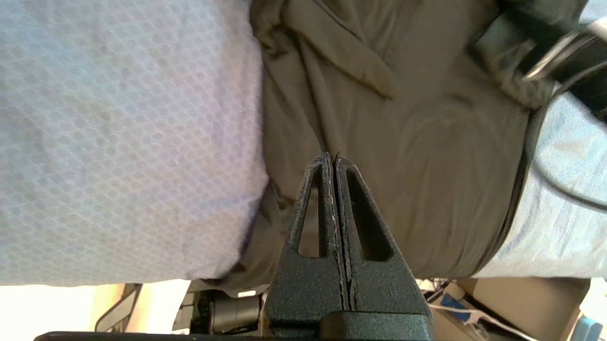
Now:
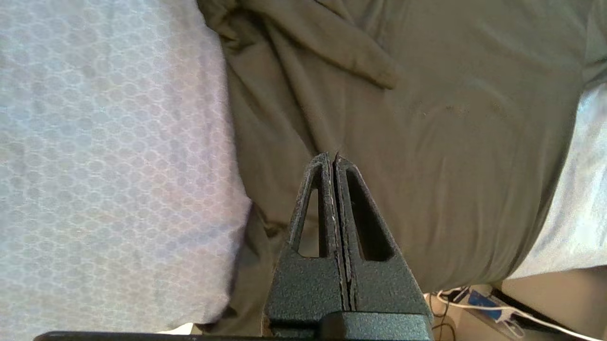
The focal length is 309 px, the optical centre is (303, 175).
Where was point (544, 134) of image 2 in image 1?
[516, 152]
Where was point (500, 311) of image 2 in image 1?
[468, 314]
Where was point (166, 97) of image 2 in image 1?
[214, 88]
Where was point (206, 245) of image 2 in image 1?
[230, 209]
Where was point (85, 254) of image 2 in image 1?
[138, 203]
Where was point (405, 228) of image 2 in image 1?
[390, 217]
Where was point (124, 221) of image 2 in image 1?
[171, 181]
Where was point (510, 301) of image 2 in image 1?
[478, 306]
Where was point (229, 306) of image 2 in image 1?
[239, 263]
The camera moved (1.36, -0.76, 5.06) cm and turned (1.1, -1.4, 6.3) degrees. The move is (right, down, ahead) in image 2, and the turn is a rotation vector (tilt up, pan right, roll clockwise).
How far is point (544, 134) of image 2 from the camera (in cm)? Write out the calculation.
Match in image 1: (516, 152)
Lens distortion: small
Corrected for the turn = (516, 152) rotated by (-1.1, 1.4, -6.3) degrees = (523, 134)
Disparity in x = 523 - 544 = -21 px
Pixels from centre = 523 - 303 = 220 px
Depth = (focal length * move right - pixels from centre * move ahead) / disparity = (309 * 1.36 - 220 * 5.06) / (-21) = (420.24 - 1113.2) / (-21) = -692.96 / (-21) = 33.0 cm
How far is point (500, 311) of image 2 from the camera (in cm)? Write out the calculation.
Match in image 1: (468, 314)
Lens distortion: small
Corrected for the turn = (468, 314) rotated by (-1.1, 1.4, -6.3) degrees = (494, 303)
Disparity in y = 303 - 311 = -8 px, too small to triangulate
Estimated depth ≈ 116.8 cm
